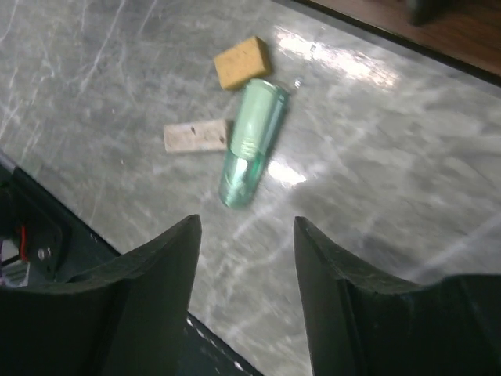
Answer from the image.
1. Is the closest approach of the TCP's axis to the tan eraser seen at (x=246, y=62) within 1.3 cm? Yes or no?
No.
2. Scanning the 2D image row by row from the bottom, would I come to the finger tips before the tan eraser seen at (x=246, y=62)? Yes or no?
Yes.
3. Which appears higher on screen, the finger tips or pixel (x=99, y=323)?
The finger tips.
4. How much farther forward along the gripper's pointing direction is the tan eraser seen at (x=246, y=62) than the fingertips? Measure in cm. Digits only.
9.8
